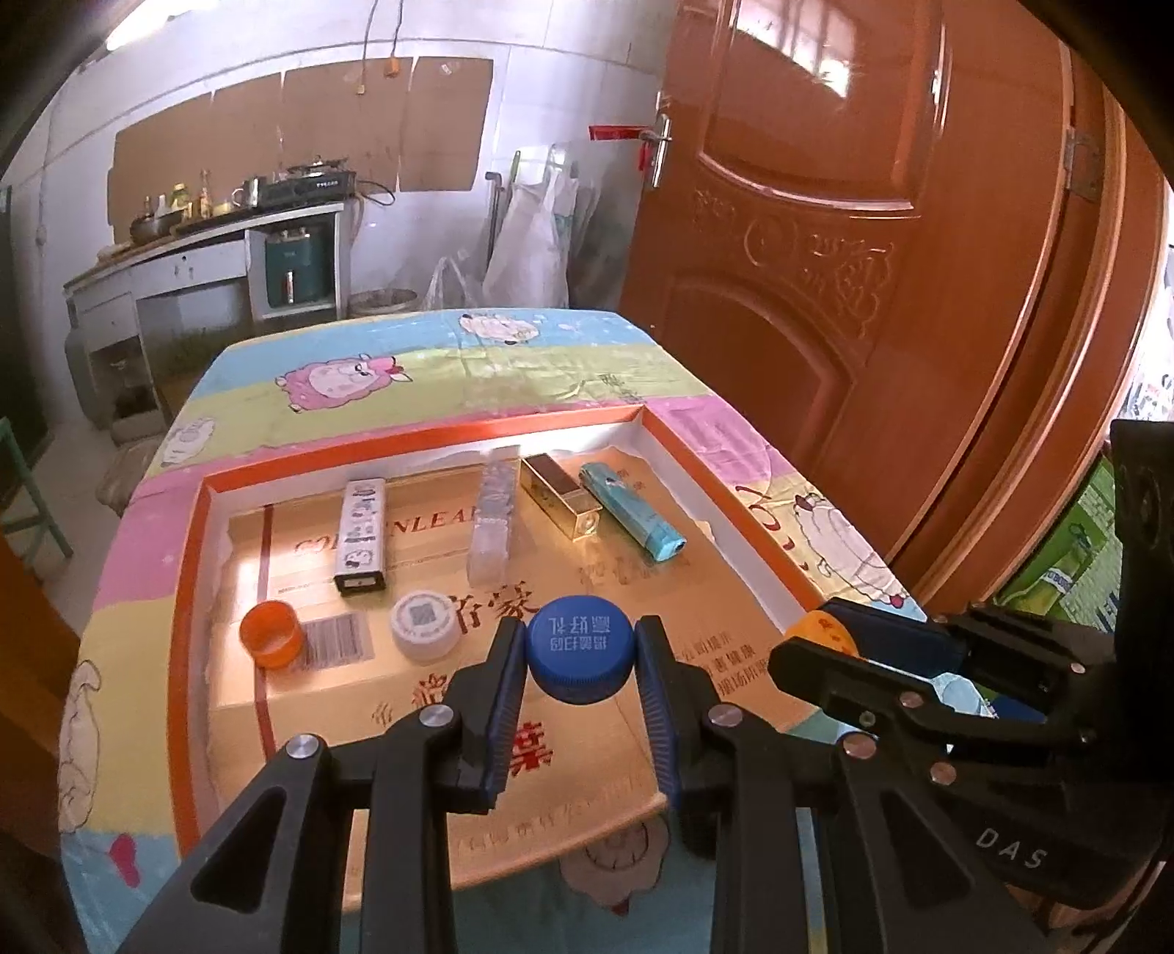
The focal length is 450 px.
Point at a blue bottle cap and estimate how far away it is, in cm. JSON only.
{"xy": [582, 646], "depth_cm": 11.1}
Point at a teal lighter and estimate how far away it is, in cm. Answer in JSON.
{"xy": [632, 518], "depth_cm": 25.1}
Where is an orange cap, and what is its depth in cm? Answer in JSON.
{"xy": [272, 633], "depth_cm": 15.7}
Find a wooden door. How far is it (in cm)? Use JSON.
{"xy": [844, 221], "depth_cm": 44.4}
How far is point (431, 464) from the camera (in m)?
0.265
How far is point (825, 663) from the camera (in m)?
0.115
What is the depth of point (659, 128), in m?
0.693
